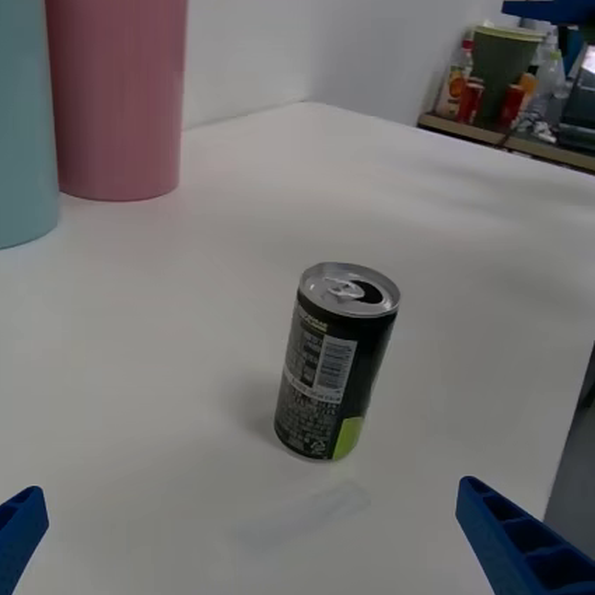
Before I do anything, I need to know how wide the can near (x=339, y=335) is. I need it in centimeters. 4.8 cm
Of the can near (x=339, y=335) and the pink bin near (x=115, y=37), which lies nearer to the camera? The can
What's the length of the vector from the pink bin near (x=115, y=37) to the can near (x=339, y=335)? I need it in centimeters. 39.7 cm
